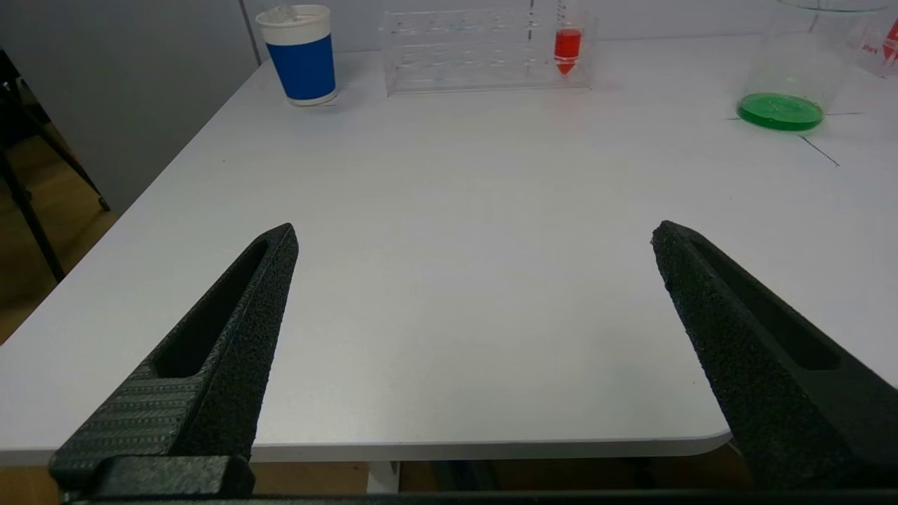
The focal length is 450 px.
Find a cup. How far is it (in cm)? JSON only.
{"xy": [295, 25], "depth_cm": 46.6}
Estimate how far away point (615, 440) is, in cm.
21.1
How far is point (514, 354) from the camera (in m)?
0.251
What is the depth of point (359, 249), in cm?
32.6
